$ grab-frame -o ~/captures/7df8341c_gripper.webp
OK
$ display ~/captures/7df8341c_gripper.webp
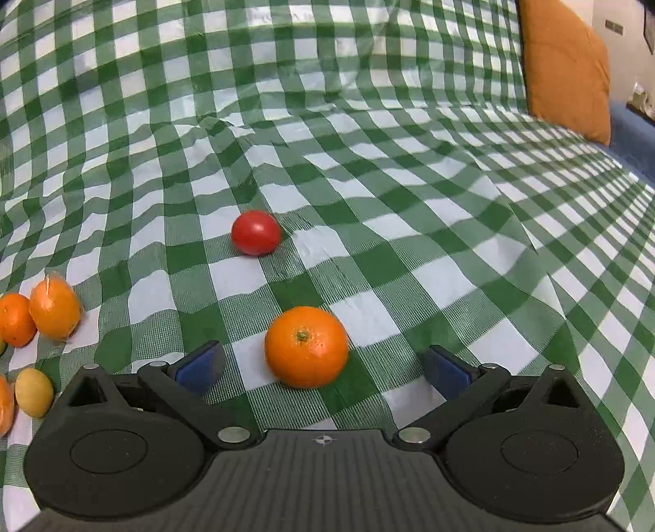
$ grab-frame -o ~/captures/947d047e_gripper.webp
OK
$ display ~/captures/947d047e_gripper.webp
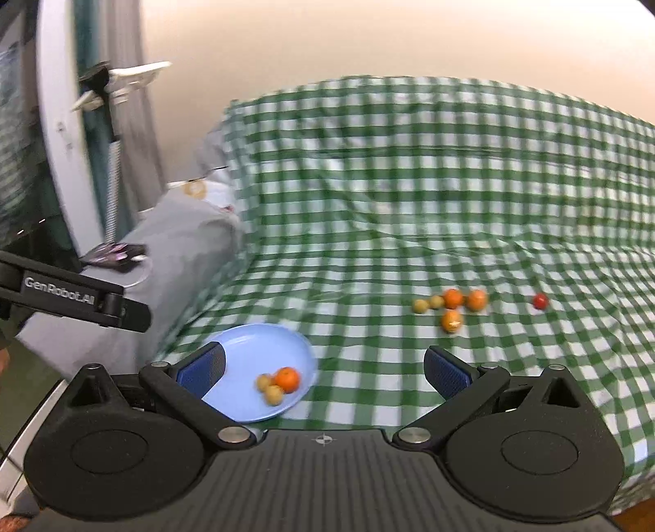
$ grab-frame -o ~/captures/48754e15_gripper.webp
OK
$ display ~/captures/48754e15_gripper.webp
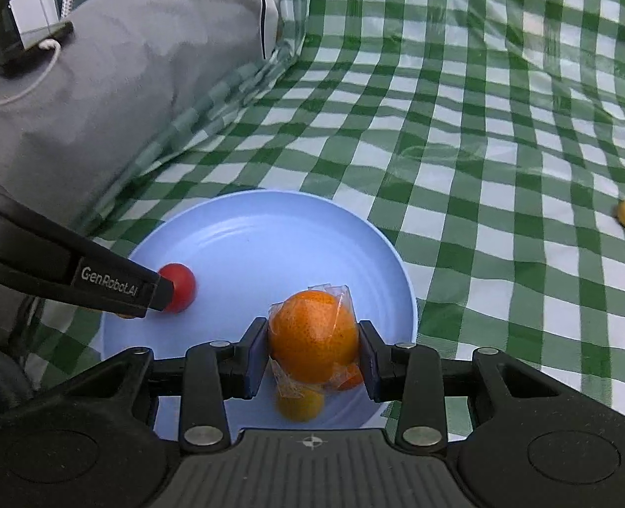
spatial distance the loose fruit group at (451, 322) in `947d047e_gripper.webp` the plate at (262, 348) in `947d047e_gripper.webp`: 12.4 in
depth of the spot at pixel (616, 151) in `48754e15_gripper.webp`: 12.6 in
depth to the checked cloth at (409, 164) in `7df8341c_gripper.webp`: 11.0 in
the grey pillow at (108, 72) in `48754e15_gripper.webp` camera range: 10.3 in
